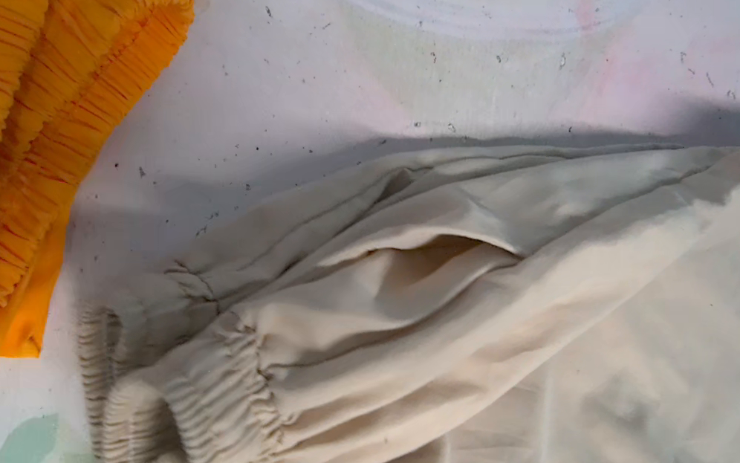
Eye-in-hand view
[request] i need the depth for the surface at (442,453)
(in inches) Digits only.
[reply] 8.9
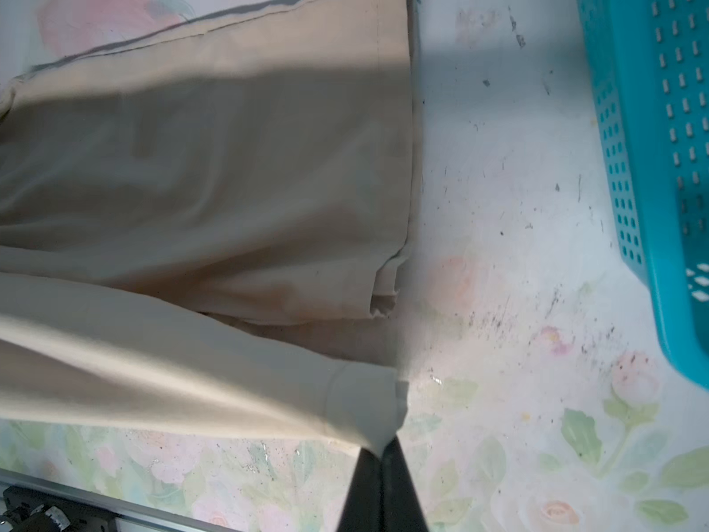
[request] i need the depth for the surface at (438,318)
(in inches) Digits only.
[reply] 10.2
